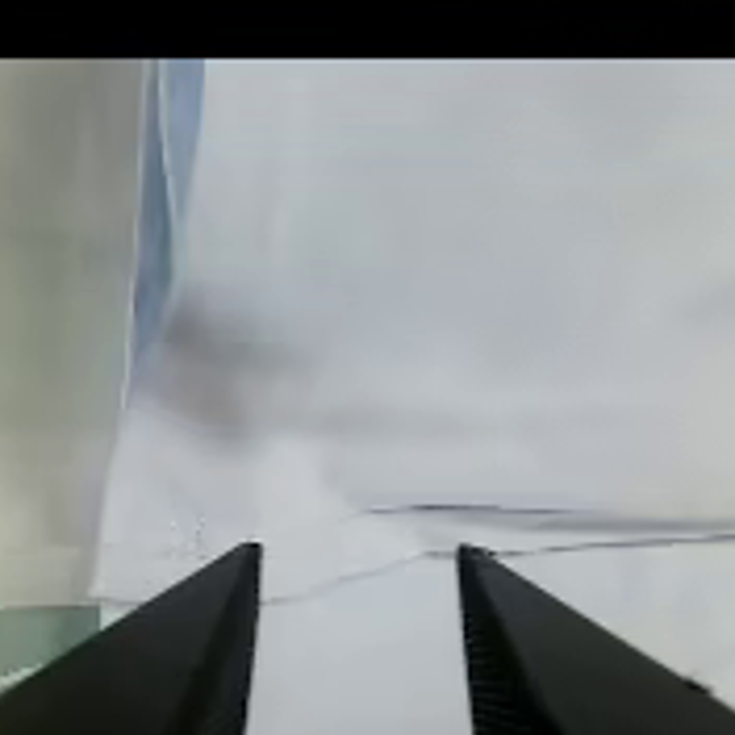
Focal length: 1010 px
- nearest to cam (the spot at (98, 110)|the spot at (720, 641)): The spot at (98, 110).
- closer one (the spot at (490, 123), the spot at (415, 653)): The spot at (490, 123).
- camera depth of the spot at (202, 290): 21.2 cm.
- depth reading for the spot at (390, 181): 22.5 cm.
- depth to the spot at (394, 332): 23.7 cm.
